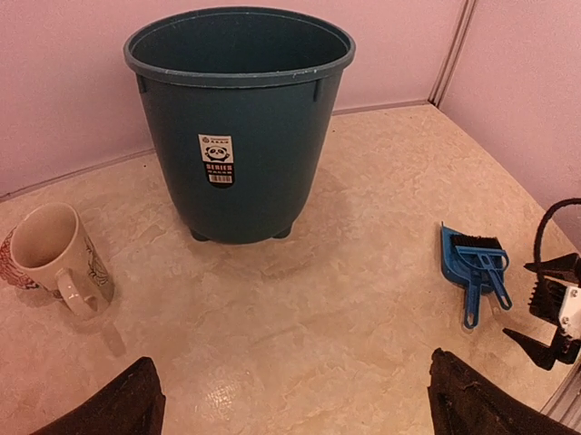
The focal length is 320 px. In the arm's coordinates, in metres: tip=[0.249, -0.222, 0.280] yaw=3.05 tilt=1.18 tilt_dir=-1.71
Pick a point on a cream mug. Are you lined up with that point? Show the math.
Cream mug: pixel (64, 257)
Where the gripper would land if it went straight down: (267, 428)
Error right in the picture ≈ -0.212 m
Error up in the picture ≈ 0.121 m
Picture right, in the arm's axes = (cos(yaw), sin(yaw)) = (cos(3.05), sin(3.05)) = (-0.996, 0.091)
Picture up, in the arm's axes = (-sin(yaw), cos(yaw)) = (-0.091, -0.996)
Move = error right × picture right + error up × picture up = -0.212 × (-0.996, 0.091) + 0.121 × (-0.091, -0.996) = (0.200, -0.140) m
Goal = tip + move = (0.249, -0.222) + (0.200, -0.140) = (0.449, -0.362) m
Length of the move = √(0.200² + (-0.140)²) = 0.244 m
Lined up (within 0.02 m)? 0.244 ≥ 0.02, so no
